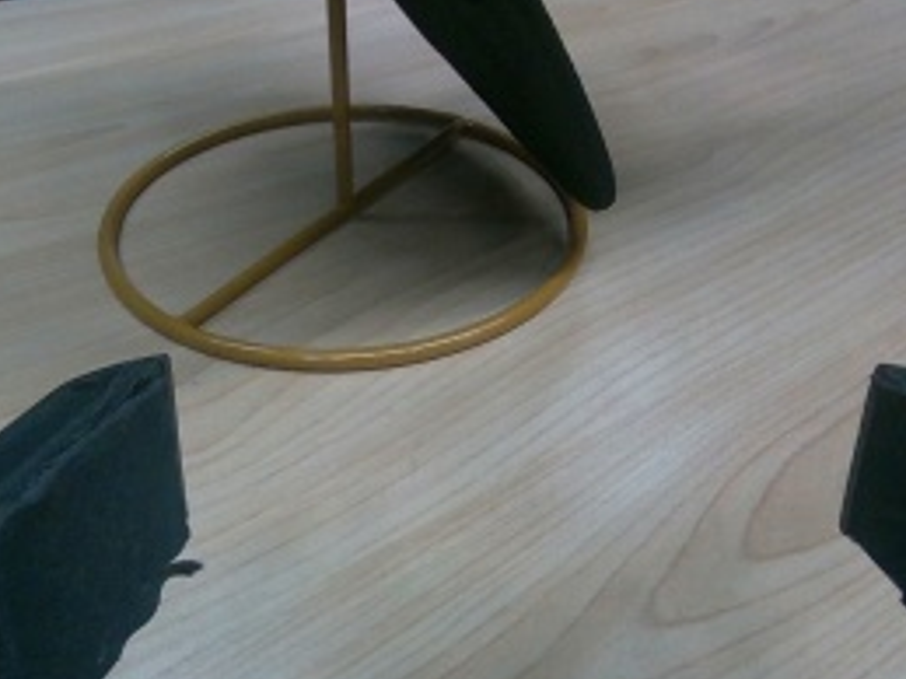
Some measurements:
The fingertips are 5.4 cm off the work surface.
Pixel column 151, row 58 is 0.0 cm above the work surface.
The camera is 13.6 cm above the work surface.
